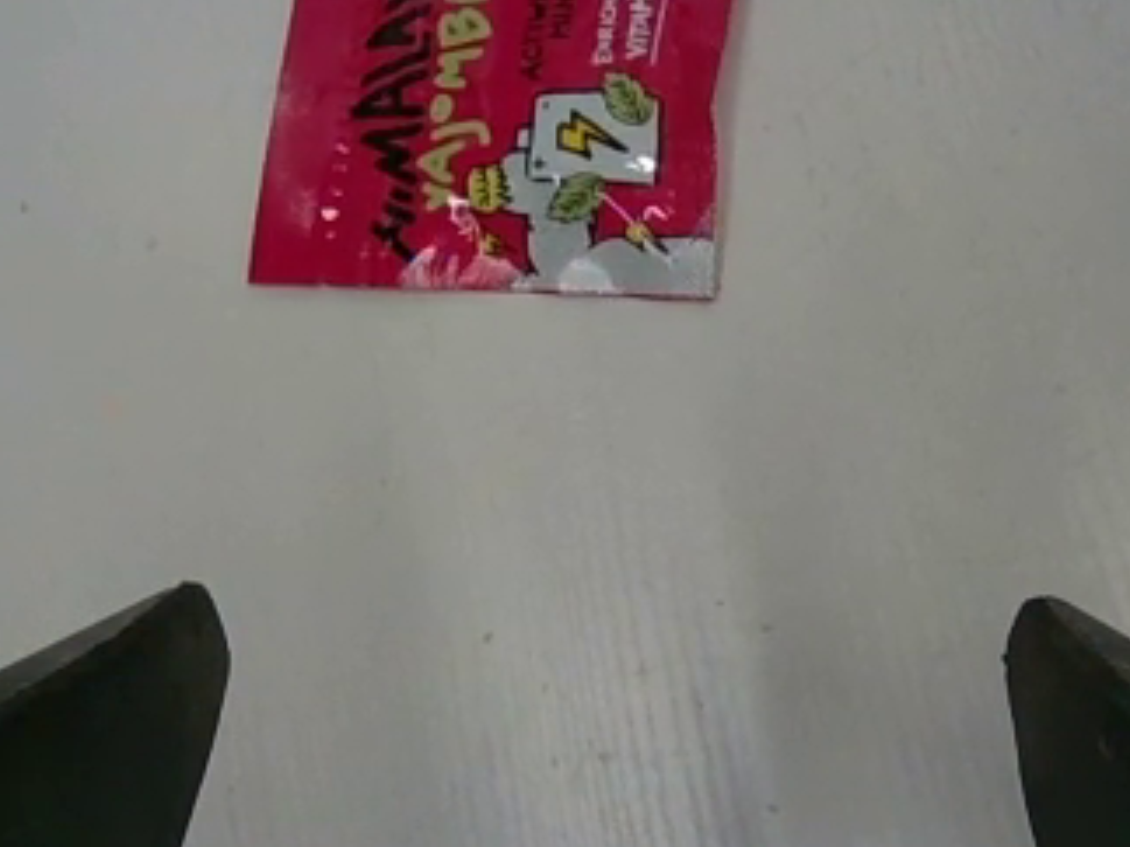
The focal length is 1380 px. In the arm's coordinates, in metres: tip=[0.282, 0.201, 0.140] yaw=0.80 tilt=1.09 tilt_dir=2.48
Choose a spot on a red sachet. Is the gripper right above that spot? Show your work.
Red sachet: at (495, 124)
Where the gripper would land: (771, 680)
Error right in the picture ~ -0.057 m
Error up in the picture ~ 0.119 m
Picture right, in the arm's axes = (cos(yaw), sin(yaw)) = (cos(0.80), sin(0.80)) = (0.697, 0.717)
Picture up, in the arm's axes = (-sin(yaw), cos(yaw)) = (-0.717, 0.697)
Move = error right * picture right + error up * picture up = -0.057 * (0.697, 0.717) + 0.119 * (-0.717, 0.697) = (-0.125, 0.042) m
Goal = tip + move = (0.282, 0.201) + (-0.125, 0.042) = (0.157, 0.243) m
Length of the move = sqrt((-0.125)**2 + 0.042**2) = 0.132 m
Lined up (within 0.02 m)? 0.132 >= 0.02, so no
